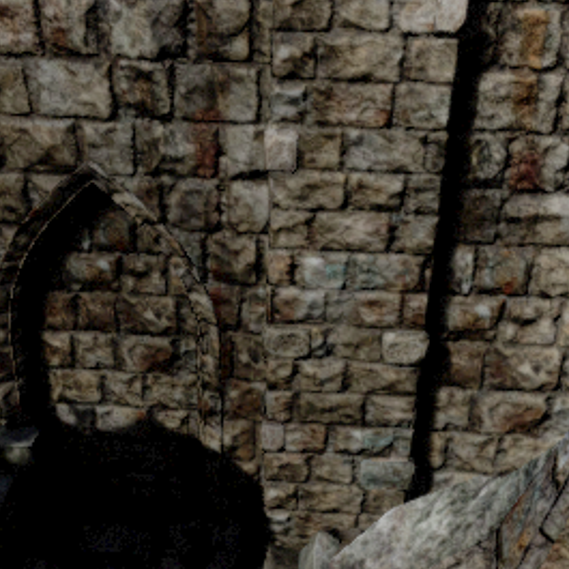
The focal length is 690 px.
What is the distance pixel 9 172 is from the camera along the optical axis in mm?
5560

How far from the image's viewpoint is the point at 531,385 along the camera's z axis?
6304mm

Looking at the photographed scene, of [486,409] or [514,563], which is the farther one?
[486,409]

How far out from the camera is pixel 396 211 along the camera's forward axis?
17.1 feet

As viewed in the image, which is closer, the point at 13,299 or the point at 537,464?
the point at 537,464

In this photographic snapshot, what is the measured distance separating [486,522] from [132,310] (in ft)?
16.6

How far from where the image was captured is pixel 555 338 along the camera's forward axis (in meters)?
6.07

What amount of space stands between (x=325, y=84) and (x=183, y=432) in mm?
3905

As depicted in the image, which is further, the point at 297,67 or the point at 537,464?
the point at 297,67

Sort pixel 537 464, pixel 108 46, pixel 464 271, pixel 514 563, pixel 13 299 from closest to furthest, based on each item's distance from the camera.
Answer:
pixel 514 563 → pixel 537 464 → pixel 108 46 → pixel 464 271 → pixel 13 299

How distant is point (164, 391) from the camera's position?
6.85m

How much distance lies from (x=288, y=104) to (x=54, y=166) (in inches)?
80.7

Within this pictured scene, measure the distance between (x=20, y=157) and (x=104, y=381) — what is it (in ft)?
7.87

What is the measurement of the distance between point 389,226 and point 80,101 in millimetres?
2601

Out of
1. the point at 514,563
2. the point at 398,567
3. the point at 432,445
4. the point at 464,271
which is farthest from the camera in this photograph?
the point at 432,445

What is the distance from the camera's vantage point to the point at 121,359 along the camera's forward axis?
6699mm

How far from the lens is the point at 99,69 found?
513 centimetres

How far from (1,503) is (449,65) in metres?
5.19

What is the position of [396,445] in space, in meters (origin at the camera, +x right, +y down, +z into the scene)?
(0.98, 1.37, 6.22)

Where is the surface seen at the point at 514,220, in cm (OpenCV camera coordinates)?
(186, -55, 557)

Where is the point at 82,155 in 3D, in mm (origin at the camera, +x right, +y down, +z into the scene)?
(-1635, -1068, 5465)

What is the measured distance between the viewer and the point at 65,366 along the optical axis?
22.2 ft

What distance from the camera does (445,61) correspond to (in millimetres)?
4667
